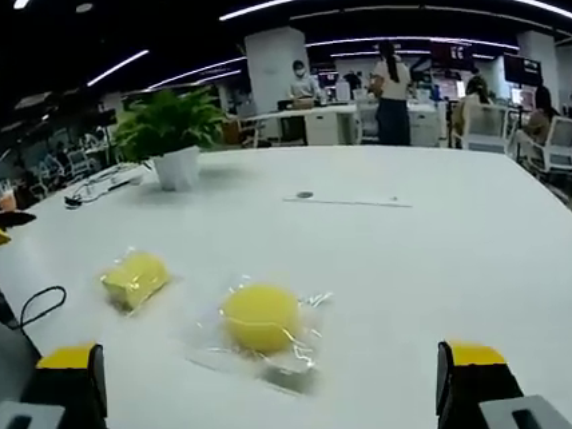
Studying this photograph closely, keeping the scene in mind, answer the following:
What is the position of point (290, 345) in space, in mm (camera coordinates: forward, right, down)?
(271, 6, 136)

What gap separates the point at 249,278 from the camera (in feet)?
1.29

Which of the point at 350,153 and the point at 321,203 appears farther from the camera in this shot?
the point at 350,153

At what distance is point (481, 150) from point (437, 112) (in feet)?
2.78

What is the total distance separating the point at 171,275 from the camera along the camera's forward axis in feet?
1.37

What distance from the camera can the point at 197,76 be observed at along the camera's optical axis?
18.086ft

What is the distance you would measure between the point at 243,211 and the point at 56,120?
6121 mm

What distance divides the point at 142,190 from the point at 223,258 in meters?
0.66

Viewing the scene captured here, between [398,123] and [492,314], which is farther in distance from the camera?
[398,123]

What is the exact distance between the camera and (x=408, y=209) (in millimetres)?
532

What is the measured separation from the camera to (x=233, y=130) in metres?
5.12

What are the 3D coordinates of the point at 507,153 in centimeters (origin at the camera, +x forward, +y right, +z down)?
(192.1, 200.8, -57.0)

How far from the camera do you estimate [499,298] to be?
27.1 centimetres

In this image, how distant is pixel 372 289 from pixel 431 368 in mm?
138

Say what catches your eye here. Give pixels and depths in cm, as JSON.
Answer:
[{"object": "square block", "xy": [135, 278], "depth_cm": 35.1}, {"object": "round block", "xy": [262, 316], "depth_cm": 26.8}, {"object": "potted plant", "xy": [170, 128], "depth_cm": 75.1}]

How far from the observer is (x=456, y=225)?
0.45 m

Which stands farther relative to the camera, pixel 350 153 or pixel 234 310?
pixel 350 153

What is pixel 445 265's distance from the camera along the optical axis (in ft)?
1.17
